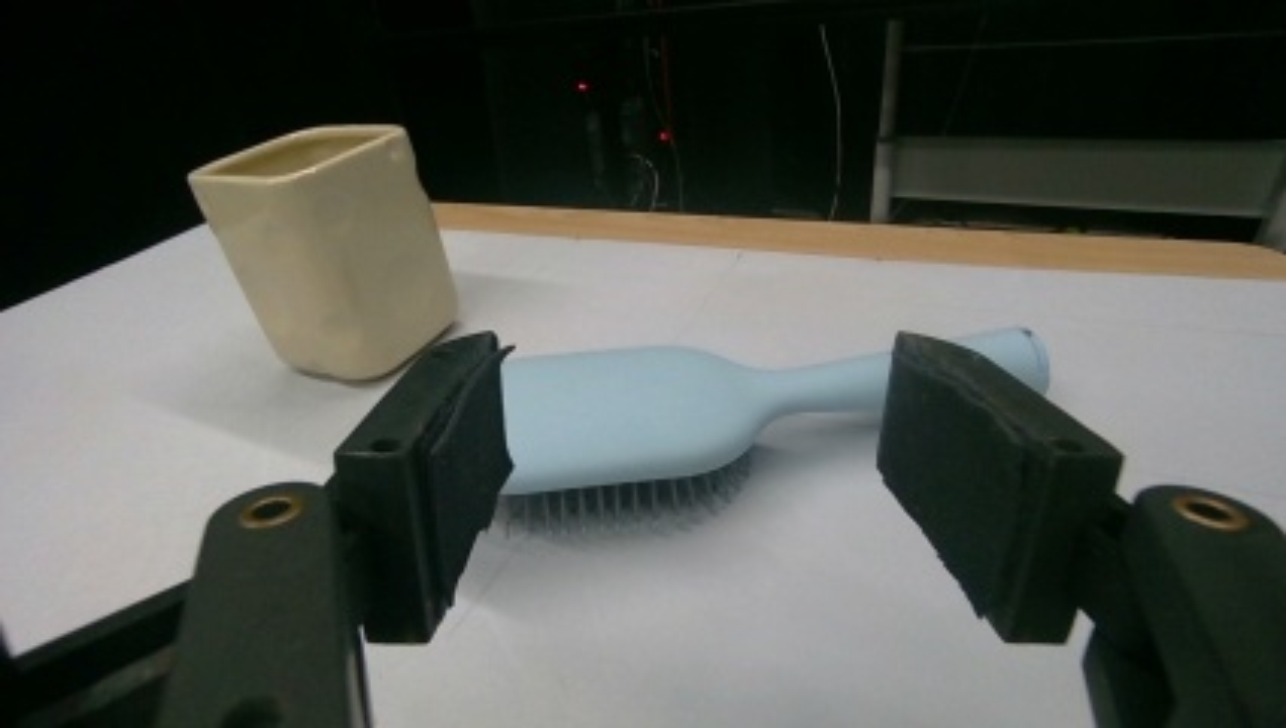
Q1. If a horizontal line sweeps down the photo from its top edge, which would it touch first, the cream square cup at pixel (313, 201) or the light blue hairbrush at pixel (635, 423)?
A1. the cream square cup

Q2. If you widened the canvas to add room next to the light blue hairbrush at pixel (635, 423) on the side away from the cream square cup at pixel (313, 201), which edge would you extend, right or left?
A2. right

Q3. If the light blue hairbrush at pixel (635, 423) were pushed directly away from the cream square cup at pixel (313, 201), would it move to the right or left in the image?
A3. right

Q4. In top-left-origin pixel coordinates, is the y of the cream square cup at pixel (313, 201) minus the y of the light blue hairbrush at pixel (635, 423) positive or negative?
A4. negative

